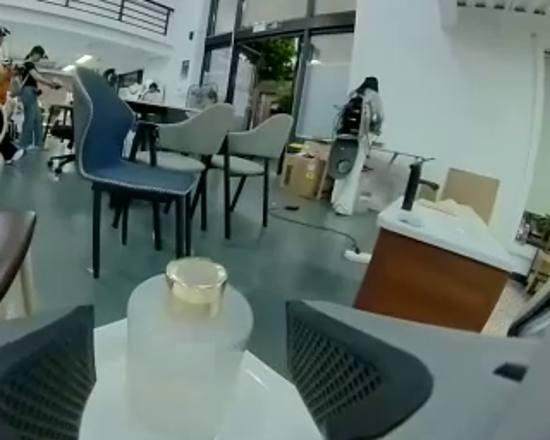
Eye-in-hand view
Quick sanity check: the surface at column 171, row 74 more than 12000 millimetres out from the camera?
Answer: no
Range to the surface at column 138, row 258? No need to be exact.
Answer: The depth is 1102 millimetres.
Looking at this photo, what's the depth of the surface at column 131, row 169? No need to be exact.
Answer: Somewhere near 934 millimetres.
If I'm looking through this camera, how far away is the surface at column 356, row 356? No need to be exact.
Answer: About 69 millimetres from the camera.
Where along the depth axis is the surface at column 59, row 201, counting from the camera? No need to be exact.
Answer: Roughly 1369 millimetres from the viewpoint.
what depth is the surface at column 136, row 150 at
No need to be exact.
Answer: About 1117 millimetres.
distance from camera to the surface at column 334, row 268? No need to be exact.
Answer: The surface at column 334, row 268 sits about 1567 millimetres away.
